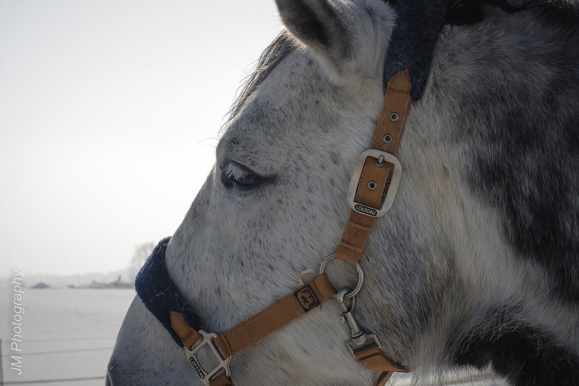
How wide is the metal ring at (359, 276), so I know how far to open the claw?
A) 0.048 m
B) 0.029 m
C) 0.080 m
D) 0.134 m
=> A
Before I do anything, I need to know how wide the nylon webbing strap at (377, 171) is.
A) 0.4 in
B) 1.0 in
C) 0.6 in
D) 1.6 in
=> B
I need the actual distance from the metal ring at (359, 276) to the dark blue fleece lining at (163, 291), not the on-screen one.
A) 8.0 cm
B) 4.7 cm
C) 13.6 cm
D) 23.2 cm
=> D
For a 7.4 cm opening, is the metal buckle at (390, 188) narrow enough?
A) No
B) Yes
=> B
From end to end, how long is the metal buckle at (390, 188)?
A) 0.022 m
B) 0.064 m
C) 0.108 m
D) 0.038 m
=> B
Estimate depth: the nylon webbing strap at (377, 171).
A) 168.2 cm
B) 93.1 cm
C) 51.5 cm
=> C
